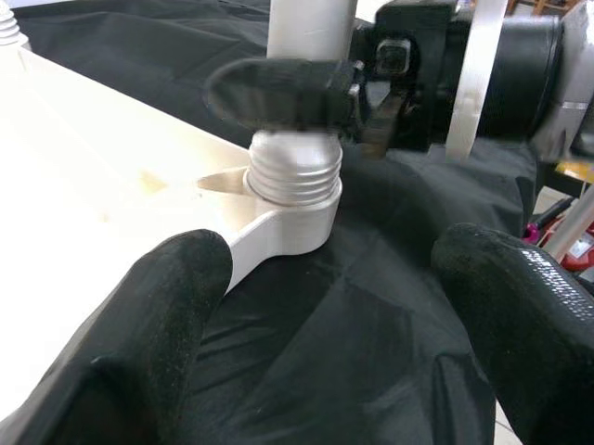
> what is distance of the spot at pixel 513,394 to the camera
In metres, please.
0.069 m
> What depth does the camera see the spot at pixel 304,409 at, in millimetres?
143 mm
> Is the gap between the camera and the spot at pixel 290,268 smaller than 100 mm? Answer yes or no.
no
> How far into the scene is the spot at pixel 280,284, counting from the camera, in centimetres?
19.0 cm
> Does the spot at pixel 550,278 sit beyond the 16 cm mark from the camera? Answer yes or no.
no
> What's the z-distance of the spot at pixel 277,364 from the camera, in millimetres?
157 mm
